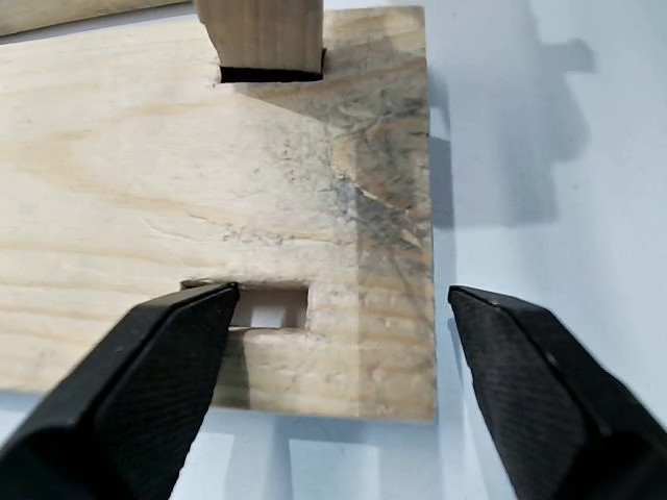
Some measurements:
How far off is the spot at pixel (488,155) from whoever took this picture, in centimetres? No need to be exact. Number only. 13
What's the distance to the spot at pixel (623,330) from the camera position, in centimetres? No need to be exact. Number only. 11
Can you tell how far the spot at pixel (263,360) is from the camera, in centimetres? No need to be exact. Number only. 9
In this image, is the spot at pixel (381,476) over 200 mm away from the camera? no
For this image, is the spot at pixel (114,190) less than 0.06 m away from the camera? no
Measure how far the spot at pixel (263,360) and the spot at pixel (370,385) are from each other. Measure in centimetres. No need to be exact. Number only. 3
